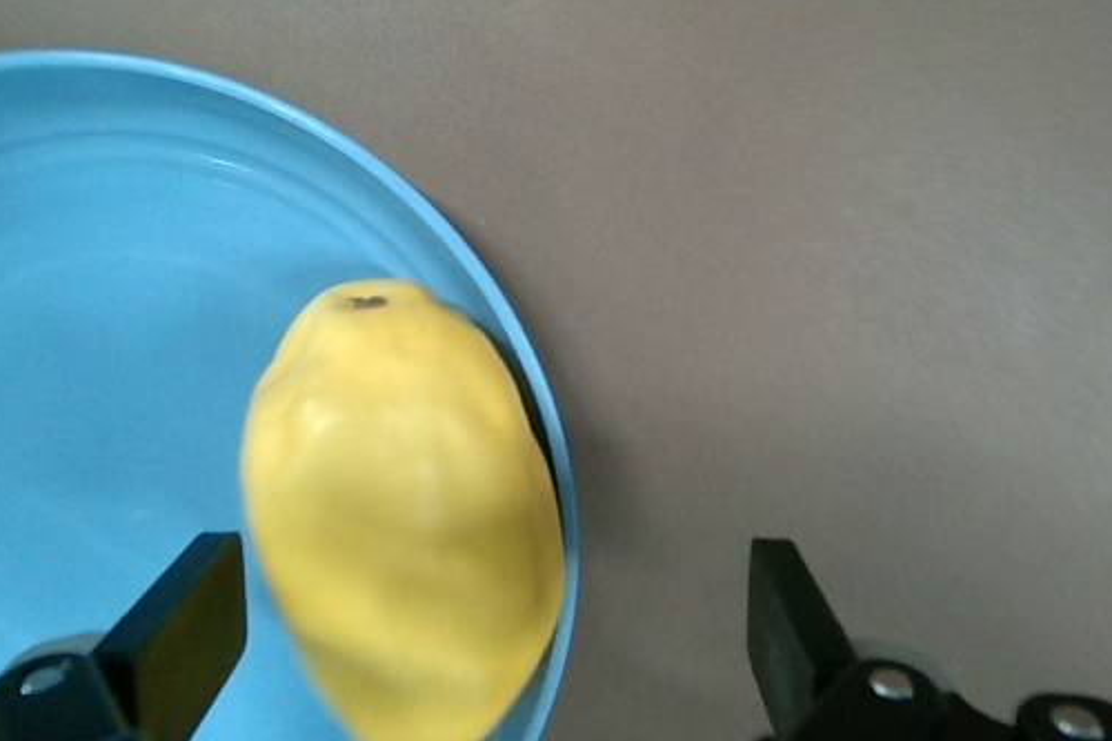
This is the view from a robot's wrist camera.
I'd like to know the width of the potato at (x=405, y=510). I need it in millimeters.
Around 52 millimeters, I'd say.
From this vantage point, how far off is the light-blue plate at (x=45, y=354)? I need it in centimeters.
Roughly 18.8 centimeters.
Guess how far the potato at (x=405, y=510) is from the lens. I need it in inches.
Roughly 5.6 inches.
